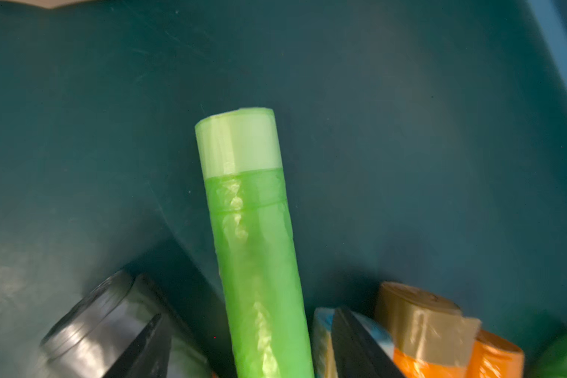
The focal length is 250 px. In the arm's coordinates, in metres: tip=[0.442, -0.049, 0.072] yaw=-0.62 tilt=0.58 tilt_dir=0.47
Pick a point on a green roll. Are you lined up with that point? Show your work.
Green roll: at (237, 141)
Where the gripper would land: (229, 282)
Error right in the image ≈ 0.002 m
Error up in the image ≈ 0.065 m
Image right, in the arm's axes = (cos(yaw), sin(yaw)) = (cos(-0.62), sin(-0.62)) = (0.814, -0.581)
Image up, in the arm's axes = (-sin(yaw), cos(yaw)) = (0.581, 0.814)
Move = error right · image right + error up · image up = 0.002 · (0.814, -0.581) + 0.065 · (0.581, 0.814) = (0.039, 0.052) m
Goal = tip + move = (0.442, -0.049) + (0.039, 0.052) = (0.481, 0.003) m
Length of the move = √(0.039² + 0.052²) = 0.065 m
Lined up (within 0.02 m)? 0.065 ≥ 0.02, so no
